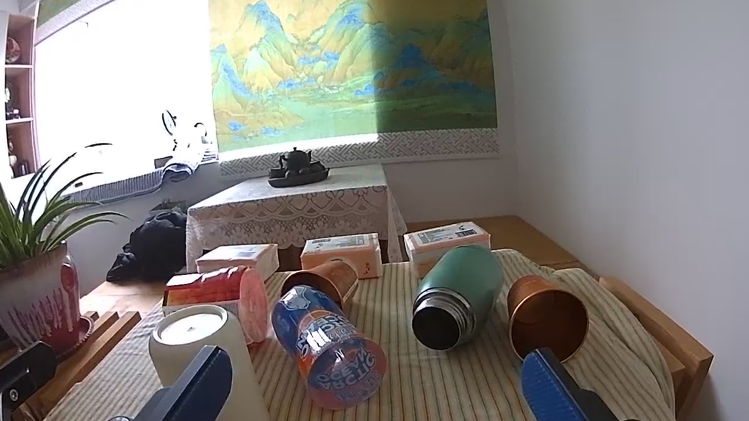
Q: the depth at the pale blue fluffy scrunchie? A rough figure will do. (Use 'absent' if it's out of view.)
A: absent
Q: Give the pixel coordinates of the green flask. (Use 'absent' if it's out of view.)
A: (453, 299)
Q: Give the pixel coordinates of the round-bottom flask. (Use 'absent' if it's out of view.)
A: absent
